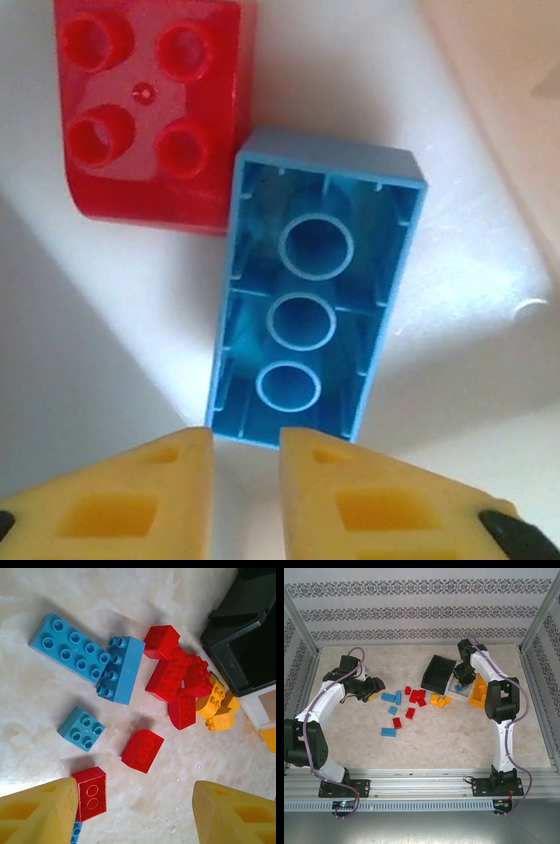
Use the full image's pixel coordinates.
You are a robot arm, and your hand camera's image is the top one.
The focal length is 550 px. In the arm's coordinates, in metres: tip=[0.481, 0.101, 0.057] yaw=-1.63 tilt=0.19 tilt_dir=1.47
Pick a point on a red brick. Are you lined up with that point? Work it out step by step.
Red brick: pixel (151, 101)
Going straight down, the gripper lands at: (266, 373)
Gap right in the picture ≈ -0.021 m
Gap up in the picture ≈ 0.054 m
Picture right, in the arm's axes = (cos(yaw), sin(yaw)) = (cos(-1.63), sin(-1.63)) = (-0.059, -0.998)
Picture up, in the arm's axes = (-sin(yaw), cos(yaw)) = (0.998, -0.059)
Move = gap right × picture right + gap up × picture up = -0.021 × (-0.059, -0.998) + 0.054 × (0.998, -0.059) = (0.055, 0.018) m
Goal = tip + move = (0.481, 0.101) + (0.055, 0.018) = (0.536, 0.119) m
Length of the move = √(0.055² + 0.018²) = 0.058 m
Lined up (within 0.02 m)? 0.058 ≥ 0.02, so no
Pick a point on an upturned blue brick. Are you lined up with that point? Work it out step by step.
Upturned blue brick: pixel (313, 289)
Going straight down, the gripper lands at: (266, 373)
Gap right in the picture ≈ 0.008 m
Gap up in the picture ≈ 0.020 m
Picture right, in the arm's axes = (cos(yaw), sin(yaw)) = (cos(-1.63), sin(-1.63)) = (-0.059, -0.998)
Picture up, in the arm's axes = (-sin(yaw), cos(yaw)) = (0.998, -0.059)
Move = gap right × picture right + gap up × picture up = 0.008 × (-0.059, -0.998) + 0.020 × (0.998, -0.059) = (0.019, -0.009) m
Goal = tip + move = (0.481, 0.101) + (0.019, -0.009) = (0.500, 0.092) m
Length of the move = √(0.019² + (-0.009)²) = 0.021 m
Lined up (within 0.02 m)? 0.021 ≥ 0.02, so no
